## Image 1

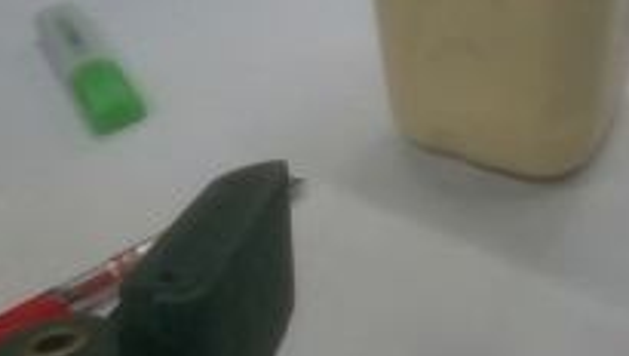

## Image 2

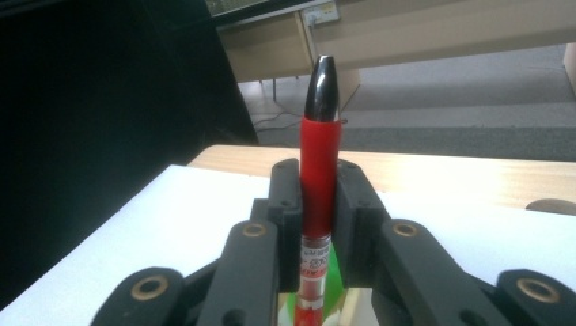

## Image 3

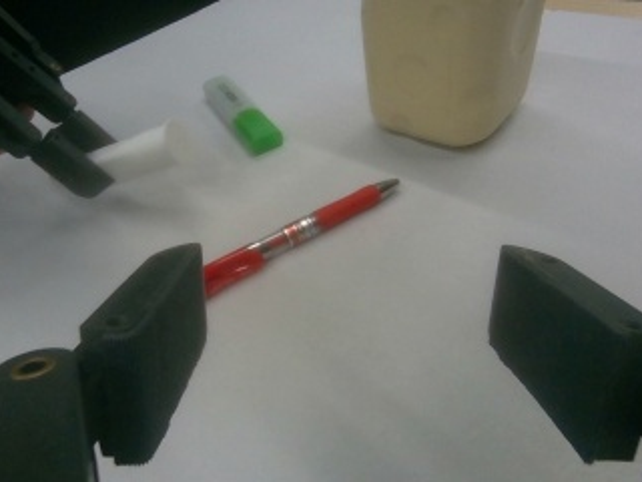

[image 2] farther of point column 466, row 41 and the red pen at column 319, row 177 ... Point column 466, row 41.
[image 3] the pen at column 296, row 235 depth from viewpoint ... 9 in.
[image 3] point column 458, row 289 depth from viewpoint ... 8 in.
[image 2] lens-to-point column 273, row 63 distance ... 71 in.
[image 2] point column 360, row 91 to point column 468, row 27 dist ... 35 in.
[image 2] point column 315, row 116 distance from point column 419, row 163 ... 13 in.
